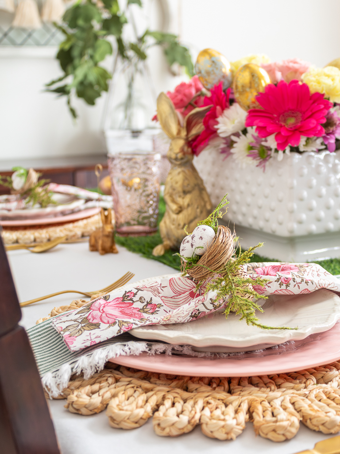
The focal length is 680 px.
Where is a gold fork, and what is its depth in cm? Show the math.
Location: (85, 293)
Opposite edges: (20, 304), (134, 275)
Size in the image = √((134 - 20)² + (304 - 275)²) = 118 px
Physical size ≈ 13.4 cm
Distance from the camera = focal length × physical size / size in the image = 680 × 13.4 / 118 = 77.2 cm
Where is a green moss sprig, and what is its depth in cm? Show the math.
Location: (232, 278)
Opposite edges: (204, 220), (262, 328)
Size in the image = √((262 - 204)² + (328 - 220)²) = 123 px
Physical size ≈ 11.2 cm
Distance from the camera = focal length × physical size / size in the image = 680 × 11.2 / 123 = 61.9 cm
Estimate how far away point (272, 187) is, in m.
0.866
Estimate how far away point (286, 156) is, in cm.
84.0
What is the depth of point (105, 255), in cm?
95.7
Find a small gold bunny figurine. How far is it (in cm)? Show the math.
Location: (181, 176)
Opposite edges: (164, 93), (178, 248)
Size in the image = √((178 - 164)² + (248 - 93)²) = 156 px
Physical size ≈ 20.8 cm
Distance from the camera = focal length × physical size / size in the image = 680 × 20.8 / 156 = 90.7 cm
